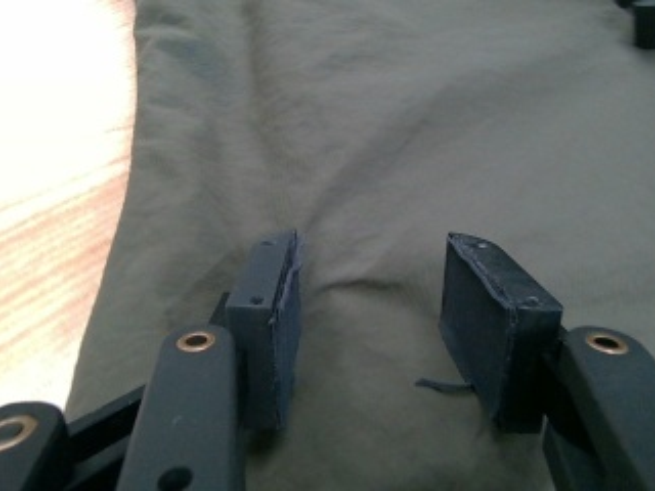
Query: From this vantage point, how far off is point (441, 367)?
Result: 9.5 cm.
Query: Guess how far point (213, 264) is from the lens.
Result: 9.7 cm.
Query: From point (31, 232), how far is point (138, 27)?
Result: 8.1 cm.
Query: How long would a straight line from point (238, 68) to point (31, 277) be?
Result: 9.0 cm.
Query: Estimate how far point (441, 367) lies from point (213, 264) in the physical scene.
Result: 5.4 cm.
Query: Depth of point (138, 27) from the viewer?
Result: 15.0 cm.
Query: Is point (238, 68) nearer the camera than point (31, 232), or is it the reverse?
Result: Point (31, 232).
